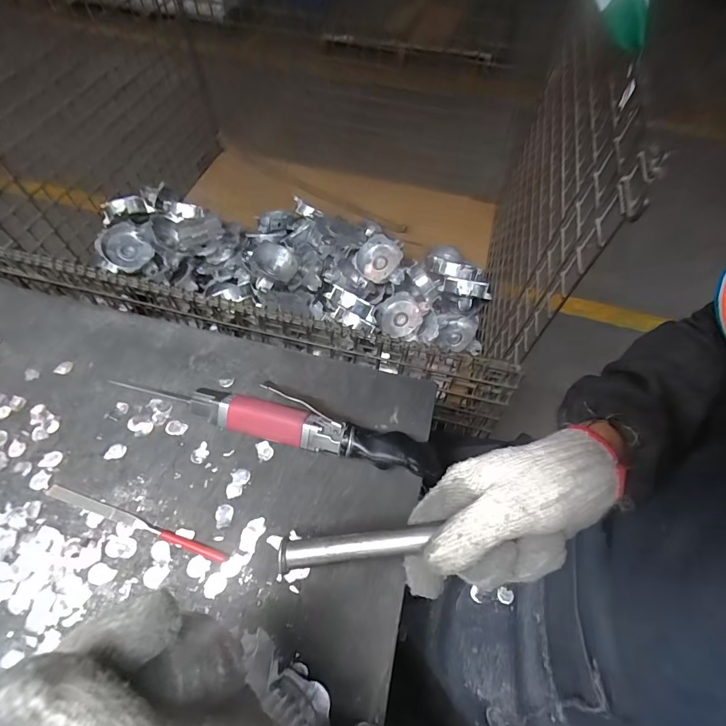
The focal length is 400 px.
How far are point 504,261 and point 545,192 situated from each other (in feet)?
1.055

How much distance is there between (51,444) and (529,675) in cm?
46.2

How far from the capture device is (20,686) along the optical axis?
0.121 metres

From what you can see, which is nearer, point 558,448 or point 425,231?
point 558,448

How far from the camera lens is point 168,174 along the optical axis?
1.499 metres

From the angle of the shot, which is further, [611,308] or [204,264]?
[611,308]

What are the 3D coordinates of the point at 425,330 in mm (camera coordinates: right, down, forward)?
(180, -95, 1164)

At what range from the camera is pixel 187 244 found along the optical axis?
3.683 ft

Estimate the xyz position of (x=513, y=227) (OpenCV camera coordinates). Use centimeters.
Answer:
(41.9, -37.8, 112.7)

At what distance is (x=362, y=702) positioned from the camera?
285mm

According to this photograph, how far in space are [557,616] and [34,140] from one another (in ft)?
4.584

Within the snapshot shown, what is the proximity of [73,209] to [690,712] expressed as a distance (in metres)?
1.479

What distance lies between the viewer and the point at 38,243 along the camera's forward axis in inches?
41.24

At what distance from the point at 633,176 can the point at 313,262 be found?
2.702 feet

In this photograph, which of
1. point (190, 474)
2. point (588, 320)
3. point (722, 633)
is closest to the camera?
point (722, 633)

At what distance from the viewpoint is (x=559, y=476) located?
0.857 ft

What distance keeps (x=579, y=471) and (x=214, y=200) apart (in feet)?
5.178

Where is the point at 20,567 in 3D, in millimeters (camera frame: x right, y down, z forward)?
(-275, 164, 324)

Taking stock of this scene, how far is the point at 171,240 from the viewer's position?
3.954 ft

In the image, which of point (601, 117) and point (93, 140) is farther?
point (93, 140)

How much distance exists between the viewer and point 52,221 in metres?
1.072

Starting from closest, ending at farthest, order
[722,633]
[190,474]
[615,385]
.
1. [722,633]
2. [615,385]
3. [190,474]

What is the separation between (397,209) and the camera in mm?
1464
